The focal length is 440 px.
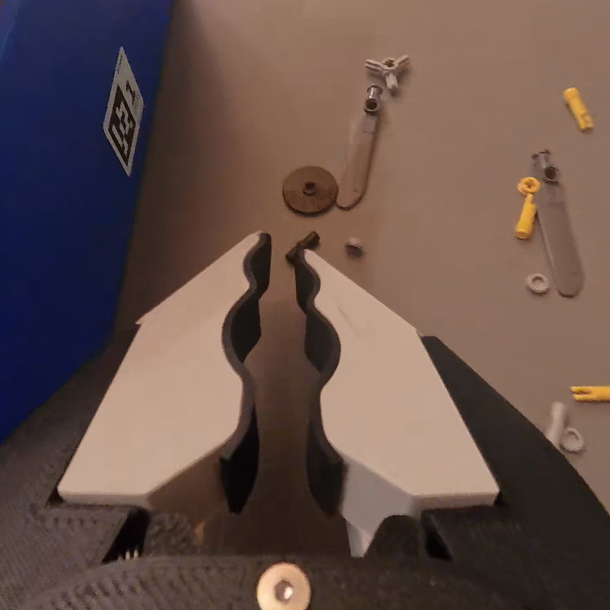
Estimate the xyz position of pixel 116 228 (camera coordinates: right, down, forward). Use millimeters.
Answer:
(-73, -30, 168)

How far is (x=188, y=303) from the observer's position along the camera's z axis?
103 mm

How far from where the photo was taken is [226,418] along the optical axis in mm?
76

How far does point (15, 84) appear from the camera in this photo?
0.309 feet

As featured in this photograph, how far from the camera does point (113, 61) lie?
0.15 m

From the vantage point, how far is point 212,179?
197 millimetres

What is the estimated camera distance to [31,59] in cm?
10.0

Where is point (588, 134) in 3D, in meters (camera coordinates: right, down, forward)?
(0.126, -0.077, 0.200)

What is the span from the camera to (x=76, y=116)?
127 millimetres

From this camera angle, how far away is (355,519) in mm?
76

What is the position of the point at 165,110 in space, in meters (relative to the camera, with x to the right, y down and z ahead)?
(-0.068, -0.095, 0.209)

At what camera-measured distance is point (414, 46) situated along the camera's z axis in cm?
22.0
